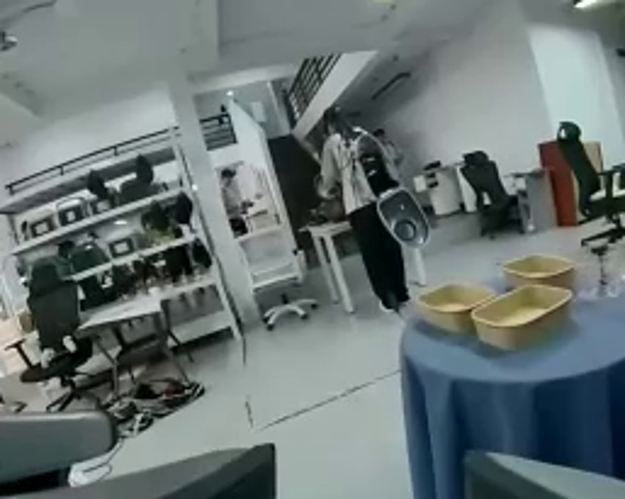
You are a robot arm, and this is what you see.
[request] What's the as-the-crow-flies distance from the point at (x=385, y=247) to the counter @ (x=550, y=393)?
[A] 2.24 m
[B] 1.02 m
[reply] A
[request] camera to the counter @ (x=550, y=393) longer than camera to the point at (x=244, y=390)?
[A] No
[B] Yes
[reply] A
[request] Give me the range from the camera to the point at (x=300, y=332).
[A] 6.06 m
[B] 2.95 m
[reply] B
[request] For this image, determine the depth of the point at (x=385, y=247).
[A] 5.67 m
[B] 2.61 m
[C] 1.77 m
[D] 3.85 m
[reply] B
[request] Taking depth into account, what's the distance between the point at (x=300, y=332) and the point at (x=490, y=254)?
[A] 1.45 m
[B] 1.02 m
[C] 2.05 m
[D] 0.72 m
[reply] C
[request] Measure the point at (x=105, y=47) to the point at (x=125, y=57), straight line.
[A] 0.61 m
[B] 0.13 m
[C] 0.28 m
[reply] C
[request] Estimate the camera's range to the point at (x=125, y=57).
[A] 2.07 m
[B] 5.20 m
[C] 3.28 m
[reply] C
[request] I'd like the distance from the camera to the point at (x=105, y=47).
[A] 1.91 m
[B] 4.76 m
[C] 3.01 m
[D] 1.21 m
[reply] C
